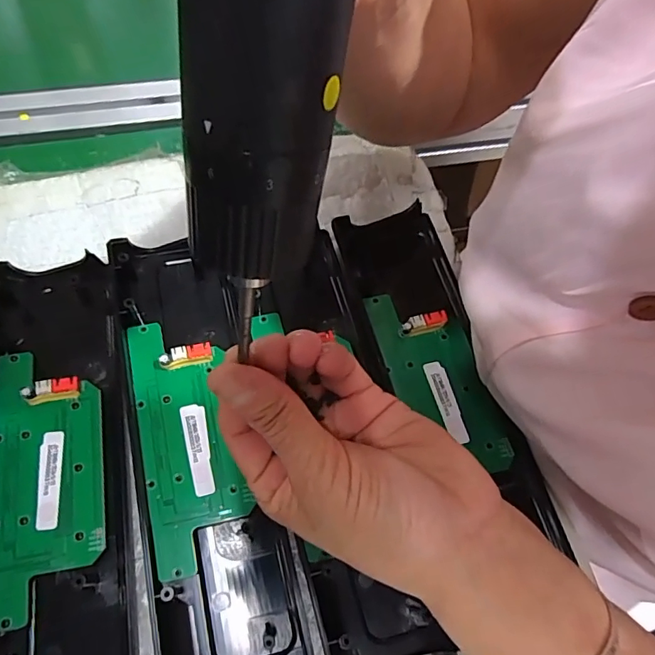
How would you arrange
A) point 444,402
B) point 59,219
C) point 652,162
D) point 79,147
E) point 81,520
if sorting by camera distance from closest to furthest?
point 652,162 → point 81,520 → point 444,402 → point 59,219 → point 79,147

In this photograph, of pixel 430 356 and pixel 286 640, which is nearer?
pixel 286 640

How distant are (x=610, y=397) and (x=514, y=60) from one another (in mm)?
181

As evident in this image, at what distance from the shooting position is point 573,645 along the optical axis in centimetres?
15.8

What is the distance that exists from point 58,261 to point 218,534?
0.196 metres

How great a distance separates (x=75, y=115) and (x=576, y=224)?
1.154 ft

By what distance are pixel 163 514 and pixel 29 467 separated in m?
0.074

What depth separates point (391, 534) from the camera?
15.1cm

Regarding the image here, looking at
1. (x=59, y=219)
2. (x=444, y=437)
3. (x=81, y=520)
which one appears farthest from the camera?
(x=59, y=219)

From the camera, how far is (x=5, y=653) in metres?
0.188

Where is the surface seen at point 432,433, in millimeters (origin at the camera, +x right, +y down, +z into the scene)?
(41, 43, 188)

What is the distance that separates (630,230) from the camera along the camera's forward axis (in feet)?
0.506

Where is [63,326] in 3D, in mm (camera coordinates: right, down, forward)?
(-157, 1, 275)

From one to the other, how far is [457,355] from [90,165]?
283 mm

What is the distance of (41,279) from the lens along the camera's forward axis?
0.919 feet

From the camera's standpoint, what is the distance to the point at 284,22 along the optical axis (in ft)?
0.304

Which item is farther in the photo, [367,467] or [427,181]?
[427,181]

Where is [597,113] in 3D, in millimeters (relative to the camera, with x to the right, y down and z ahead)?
(81, -63, 161)

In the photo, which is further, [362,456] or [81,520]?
[81,520]

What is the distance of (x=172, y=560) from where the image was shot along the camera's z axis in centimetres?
21.3

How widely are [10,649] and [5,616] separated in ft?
0.049

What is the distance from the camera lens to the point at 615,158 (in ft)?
0.504

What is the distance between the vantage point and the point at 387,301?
0.975 ft
